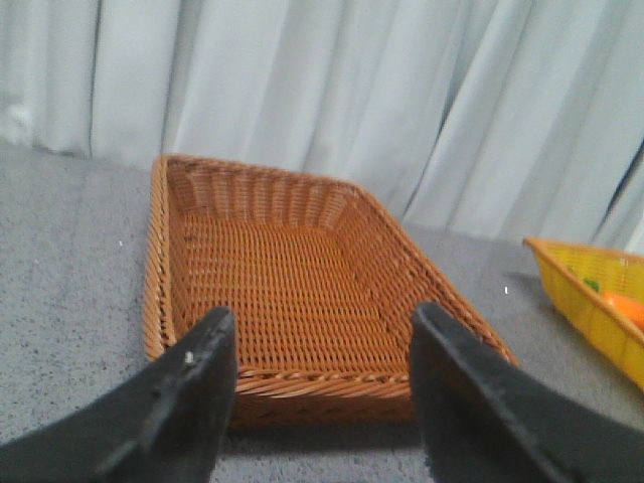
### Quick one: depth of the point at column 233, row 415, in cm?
Looks like 28.1 cm.

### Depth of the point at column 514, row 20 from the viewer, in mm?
Close to 628 mm.

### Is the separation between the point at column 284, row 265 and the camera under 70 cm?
Yes

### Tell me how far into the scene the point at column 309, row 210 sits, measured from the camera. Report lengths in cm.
It's roughly 57.5 cm from the lens.

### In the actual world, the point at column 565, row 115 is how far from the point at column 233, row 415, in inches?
Roughly 24.7 in.

